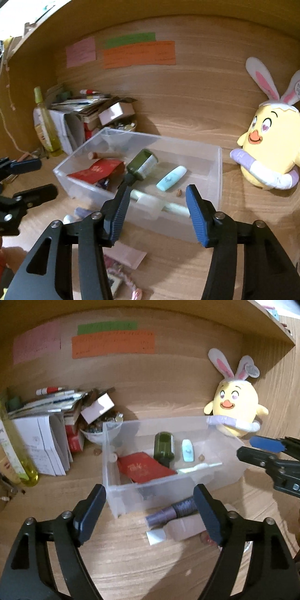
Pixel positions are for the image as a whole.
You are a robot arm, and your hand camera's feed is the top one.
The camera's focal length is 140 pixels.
Query: Work out how far the yellow plush chick @ [274, 147] is from the camera's viewpoint.
Result: about 16.8 centimetres
Query: Taking the point at [220, 186] as the reference, how far behind it is the point at [210, 93] in depth?
Result: about 13.3 centimetres
Query: What is the true 3D distance from the point at [210, 93] to the yellow plush chick @ [274, 147]?
Result: about 19.7 centimetres
Query: The point at [222, 108] to the pinkish stick @ [104, 154], how far?
Result: about 30.1 centimetres
Query: How much distance separates the camera from the point at [222, 108]?
Result: about 30.6 centimetres
